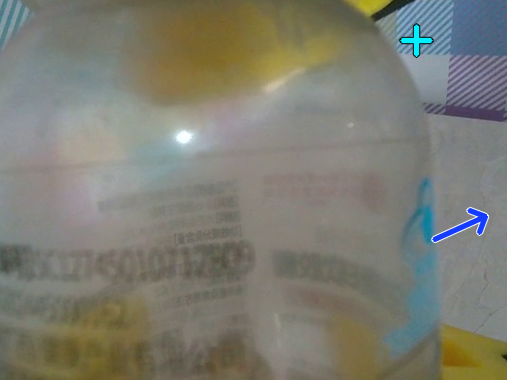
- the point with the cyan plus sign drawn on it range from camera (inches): 25.0
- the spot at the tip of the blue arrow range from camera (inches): 16.3
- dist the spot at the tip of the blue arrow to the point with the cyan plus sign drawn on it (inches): 14.2
